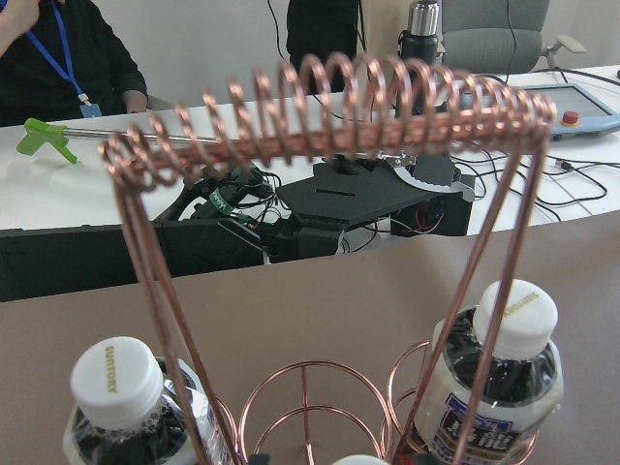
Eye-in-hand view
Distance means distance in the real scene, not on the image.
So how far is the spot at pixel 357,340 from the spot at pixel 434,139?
roughly 364 mm
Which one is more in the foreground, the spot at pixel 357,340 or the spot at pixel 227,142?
the spot at pixel 227,142
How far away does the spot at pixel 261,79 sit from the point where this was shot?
roughly 92 mm
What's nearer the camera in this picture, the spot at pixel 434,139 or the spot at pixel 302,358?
the spot at pixel 434,139
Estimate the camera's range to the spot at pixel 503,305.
roughly 122 mm
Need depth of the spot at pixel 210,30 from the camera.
roughly 2103 mm
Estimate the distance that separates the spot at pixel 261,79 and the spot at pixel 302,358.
roughly 357 mm
